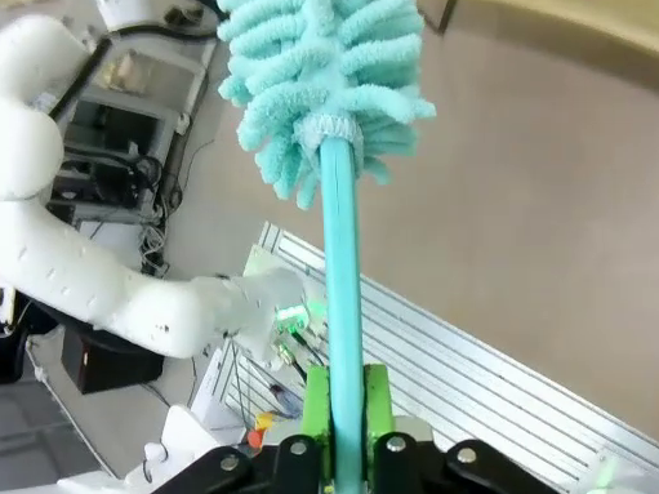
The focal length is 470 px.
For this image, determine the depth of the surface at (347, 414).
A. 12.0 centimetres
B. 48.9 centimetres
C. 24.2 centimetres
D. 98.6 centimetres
A.
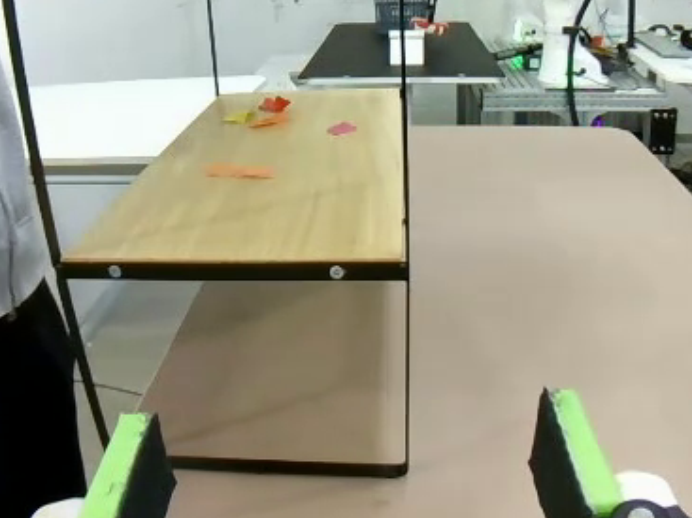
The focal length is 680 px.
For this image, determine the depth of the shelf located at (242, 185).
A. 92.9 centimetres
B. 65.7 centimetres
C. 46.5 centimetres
C.
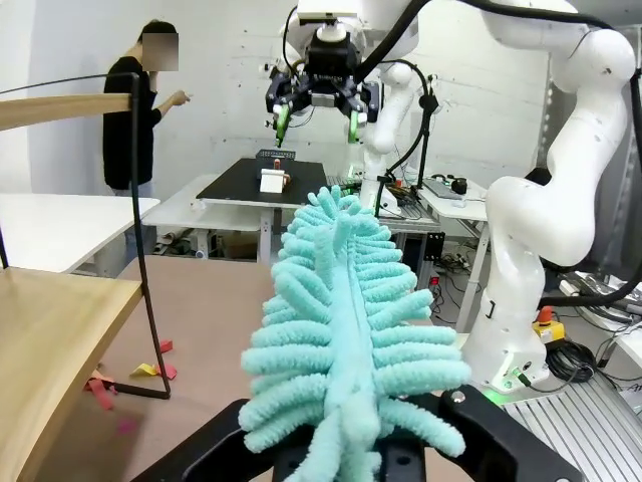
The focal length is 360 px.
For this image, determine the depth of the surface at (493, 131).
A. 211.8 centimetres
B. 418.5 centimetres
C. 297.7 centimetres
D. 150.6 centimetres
C.
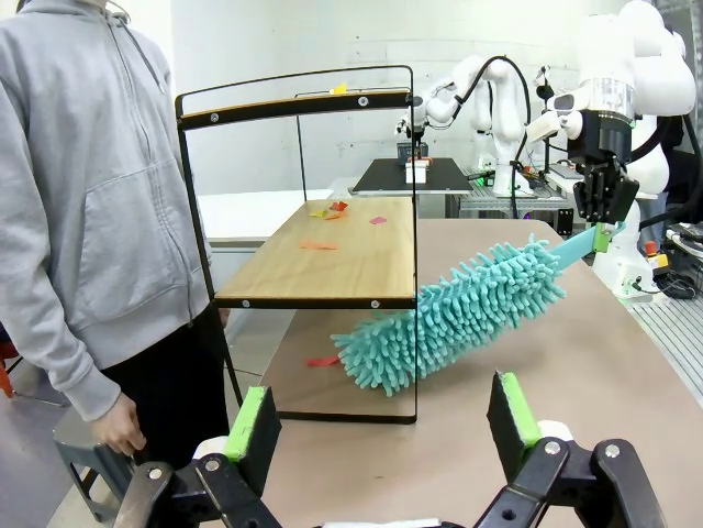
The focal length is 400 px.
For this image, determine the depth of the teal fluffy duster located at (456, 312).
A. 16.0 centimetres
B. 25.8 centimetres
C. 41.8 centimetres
C.
